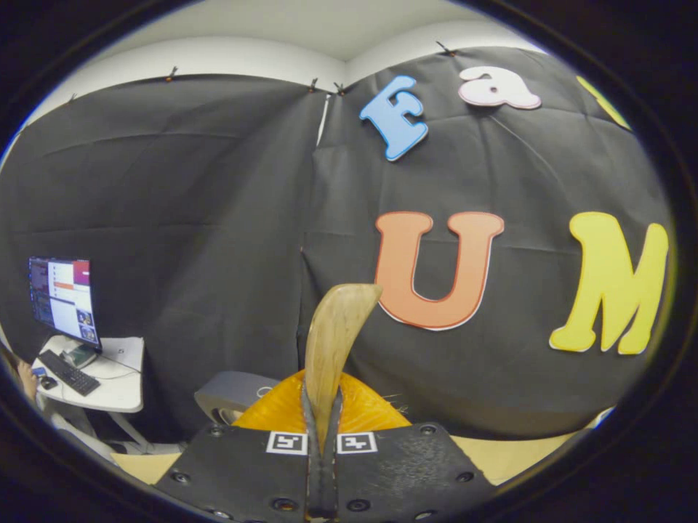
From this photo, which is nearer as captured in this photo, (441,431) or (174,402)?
(441,431)

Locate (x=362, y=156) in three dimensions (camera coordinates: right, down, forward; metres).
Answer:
(0.054, -0.389, 0.714)

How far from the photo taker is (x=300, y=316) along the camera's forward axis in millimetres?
734

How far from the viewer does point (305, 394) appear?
9.9 centimetres

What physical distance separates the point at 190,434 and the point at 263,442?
1260mm

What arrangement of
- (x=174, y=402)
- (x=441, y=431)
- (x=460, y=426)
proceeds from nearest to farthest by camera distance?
(x=441, y=431) → (x=460, y=426) → (x=174, y=402)

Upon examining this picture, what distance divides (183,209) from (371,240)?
0.730 meters

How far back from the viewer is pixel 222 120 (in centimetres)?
72.9

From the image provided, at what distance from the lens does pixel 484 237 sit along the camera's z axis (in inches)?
17.51

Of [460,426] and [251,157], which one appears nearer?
[460,426]

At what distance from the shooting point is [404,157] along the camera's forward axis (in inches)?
23.31

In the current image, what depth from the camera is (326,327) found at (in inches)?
3.98

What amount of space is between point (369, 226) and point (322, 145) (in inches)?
19.93

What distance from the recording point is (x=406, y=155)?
0.587 meters

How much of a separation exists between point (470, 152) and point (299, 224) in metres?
0.597

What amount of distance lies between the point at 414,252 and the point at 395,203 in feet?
0.524

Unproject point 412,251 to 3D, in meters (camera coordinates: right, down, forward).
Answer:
(0.153, -0.029, 0.562)

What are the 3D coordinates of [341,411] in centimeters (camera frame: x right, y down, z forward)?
(-0.1, 7.4, 8.6)

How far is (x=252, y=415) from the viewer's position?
76 millimetres

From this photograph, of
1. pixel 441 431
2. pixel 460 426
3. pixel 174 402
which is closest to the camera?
pixel 441 431

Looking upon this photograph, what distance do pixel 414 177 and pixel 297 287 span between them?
52.5 centimetres

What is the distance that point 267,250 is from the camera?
77.6cm

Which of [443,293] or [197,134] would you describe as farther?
[197,134]
